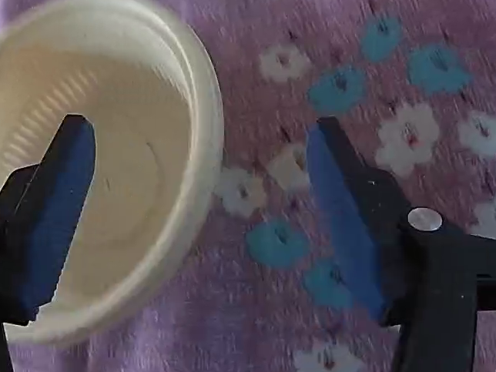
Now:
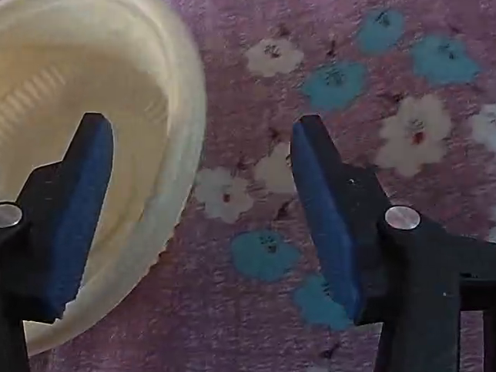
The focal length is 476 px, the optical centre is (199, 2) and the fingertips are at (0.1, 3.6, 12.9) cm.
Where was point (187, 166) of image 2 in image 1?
[208, 167]
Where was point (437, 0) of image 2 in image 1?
[432, 10]
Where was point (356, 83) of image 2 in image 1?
[357, 88]
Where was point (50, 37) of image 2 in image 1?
[76, 51]
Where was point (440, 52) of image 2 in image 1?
[434, 62]
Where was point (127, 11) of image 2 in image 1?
[145, 25]
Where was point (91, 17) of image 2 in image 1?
[111, 30]
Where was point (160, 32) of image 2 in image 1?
[177, 44]
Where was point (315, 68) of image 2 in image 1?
[320, 73]
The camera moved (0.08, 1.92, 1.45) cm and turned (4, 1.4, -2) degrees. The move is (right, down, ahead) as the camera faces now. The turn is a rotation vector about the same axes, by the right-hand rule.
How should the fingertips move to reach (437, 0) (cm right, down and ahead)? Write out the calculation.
Same point in image 1: (432, 10)
Lens distortion: noticeable, but triangulation still works here
Without the rotation = (432, 10) rotated by (-4, -1.4, 2) degrees = (418, 51)
Parallax in y = 51 − 0 = 51 px
Pixels from centre = 51 − 2 = 49 px
Depth = (focal length × move down − pixels from centre × move ahead) ÷ parallax = (476 × 1.92 − 49 × 1.45) ÷ 51 = (913.92 − 71.05) ÷ 51 = 842.87 ÷ 51 = 16.5 cm
Right of the camera ≈ 9.1 cm
Down from the camera ≈ -0.1 cm
From the fingertips = (right, down, depth) − fingertips = (9.1, -0.1, 16.5) − (0.1, 3.6, 12.9) = (9.0, -3.7, 3.6) cm
Would the fingertips close on that exact spot? no
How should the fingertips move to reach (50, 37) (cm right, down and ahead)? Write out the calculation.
Same point in image 1: (76, 51)
Lens distortion: small
Without the rotation = (76, 51) rotated by (-4, -1.4, 2) degrees = (60, 81)
Parallax in y = 81 − 37 = 44 px
Pixels from centre = 81 − 2 = 79 px
Depth = (focal length × move down − pixels from centre × move ahead) ÷ parallax = (476 × 1.92 − 79 × 1.45) ÷ 44 = (913.92 − 114.55) ÷ 44 = 799.37 ÷ 44 = 18.2 cm
Right of the camera ≈ -5.9 cm
Down from the camera ≈ 1.4 cm
From the fingertips = (right, down, depth) − fingertips = (-5.9, 1.4, 18.2) − (0.1, 3.6, 12.9) = (-6.0, -2.2, 5.3) cm
Would the fingertips close on that exact spot? no
